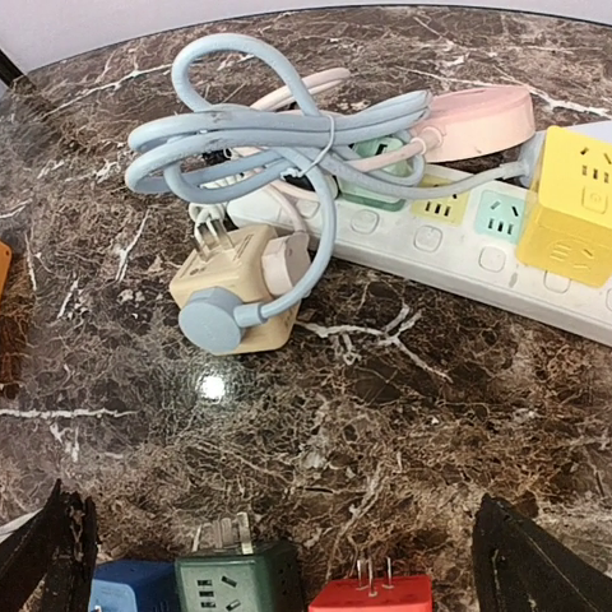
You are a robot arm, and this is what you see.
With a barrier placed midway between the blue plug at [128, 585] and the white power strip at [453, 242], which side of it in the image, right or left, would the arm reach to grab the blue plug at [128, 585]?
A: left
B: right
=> A
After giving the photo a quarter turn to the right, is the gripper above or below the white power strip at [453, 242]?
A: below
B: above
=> B
